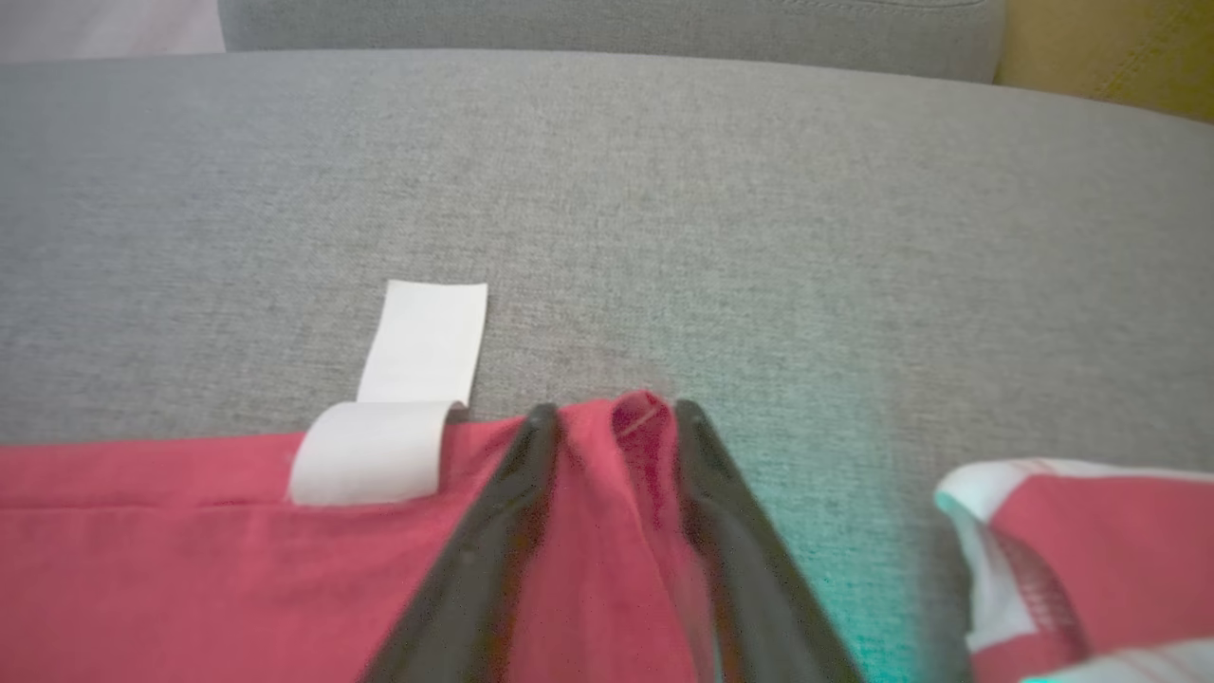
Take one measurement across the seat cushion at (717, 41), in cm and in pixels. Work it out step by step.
Actual size ≈ 52.0 cm
Edge pixels: (225, 41), (1001, 41)
Size in pixels = 1001 - 225 = 776 px
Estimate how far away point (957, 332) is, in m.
0.12
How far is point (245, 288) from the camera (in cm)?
11.9
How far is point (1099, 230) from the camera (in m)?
0.14
